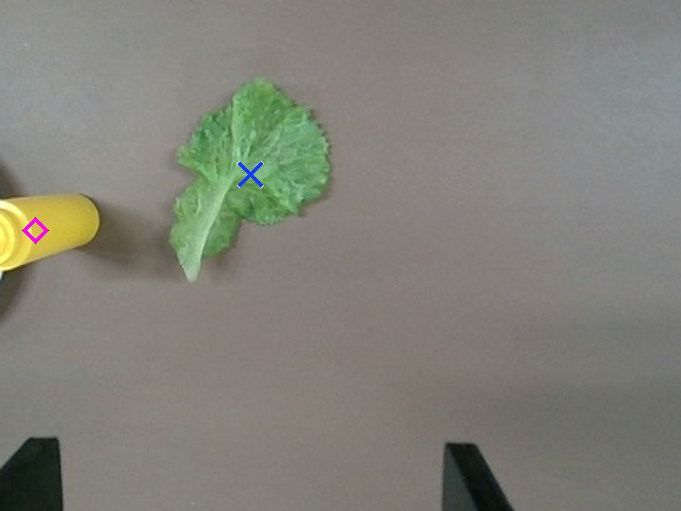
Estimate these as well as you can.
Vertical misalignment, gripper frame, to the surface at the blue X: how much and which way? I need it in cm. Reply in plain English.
Move 5.3 cm up.
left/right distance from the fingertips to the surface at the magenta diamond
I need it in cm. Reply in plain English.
It's 16.9 cm to the left.
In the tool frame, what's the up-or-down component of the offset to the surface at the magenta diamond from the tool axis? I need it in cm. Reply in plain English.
Just 2.0 cm up.
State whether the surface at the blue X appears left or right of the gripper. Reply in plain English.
Left, no doubt.
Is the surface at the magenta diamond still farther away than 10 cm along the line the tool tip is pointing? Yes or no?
yes
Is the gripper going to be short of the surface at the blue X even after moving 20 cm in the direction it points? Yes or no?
yes
